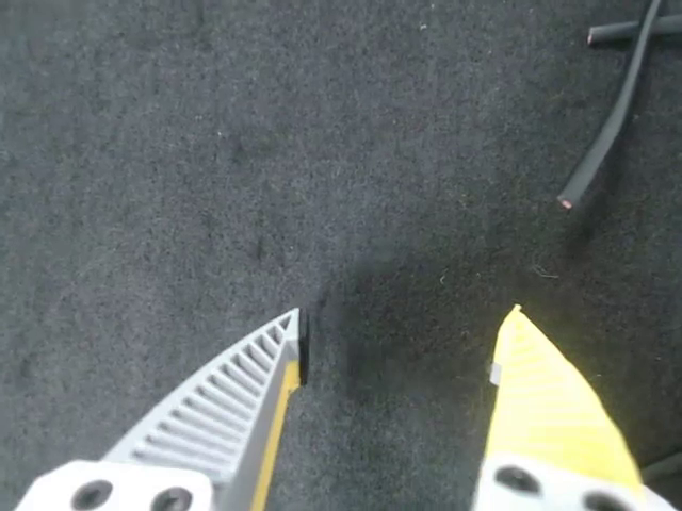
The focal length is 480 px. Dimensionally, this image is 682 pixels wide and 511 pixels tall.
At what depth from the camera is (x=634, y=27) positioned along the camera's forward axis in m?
0.14

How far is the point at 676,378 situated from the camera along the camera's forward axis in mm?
140

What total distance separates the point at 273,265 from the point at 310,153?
3.6 centimetres

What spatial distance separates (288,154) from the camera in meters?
0.15

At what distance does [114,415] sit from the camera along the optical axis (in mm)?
150

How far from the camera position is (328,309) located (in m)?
0.15

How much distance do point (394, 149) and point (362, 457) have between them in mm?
93

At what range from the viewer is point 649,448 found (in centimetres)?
14.1

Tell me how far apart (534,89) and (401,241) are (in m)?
0.06

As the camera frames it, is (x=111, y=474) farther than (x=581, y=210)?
No

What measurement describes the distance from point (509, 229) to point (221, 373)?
0.301 feet

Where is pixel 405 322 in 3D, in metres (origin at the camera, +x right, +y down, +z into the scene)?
(0.023, 0.022, 0.145)

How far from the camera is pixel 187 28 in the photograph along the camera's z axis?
0.485 feet

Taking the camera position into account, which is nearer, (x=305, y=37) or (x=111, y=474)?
(x=111, y=474)

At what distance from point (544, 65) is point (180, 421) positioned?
13.5 centimetres

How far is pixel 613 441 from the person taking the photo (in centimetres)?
8.1

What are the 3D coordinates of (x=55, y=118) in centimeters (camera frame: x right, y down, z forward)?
(-8.5, -4.1, 15.0)

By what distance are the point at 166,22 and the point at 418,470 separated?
0.507 feet

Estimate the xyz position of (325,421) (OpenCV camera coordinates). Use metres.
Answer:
(-0.001, 0.052, 0.146)

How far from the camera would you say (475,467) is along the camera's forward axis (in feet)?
0.47
